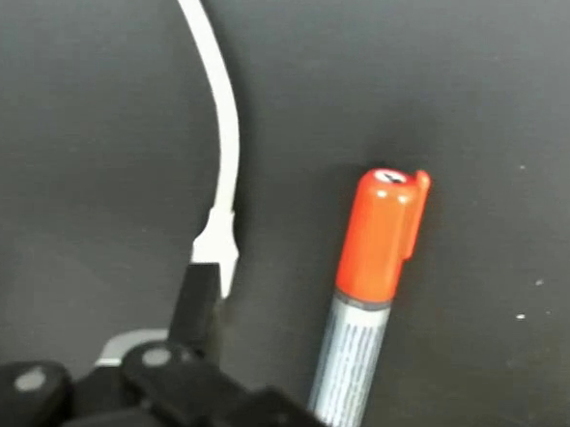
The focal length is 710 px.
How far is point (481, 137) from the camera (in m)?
0.206
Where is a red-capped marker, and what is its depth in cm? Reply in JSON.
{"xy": [390, 200], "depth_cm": 19.7}
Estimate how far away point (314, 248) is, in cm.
22.1
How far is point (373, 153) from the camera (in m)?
0.209
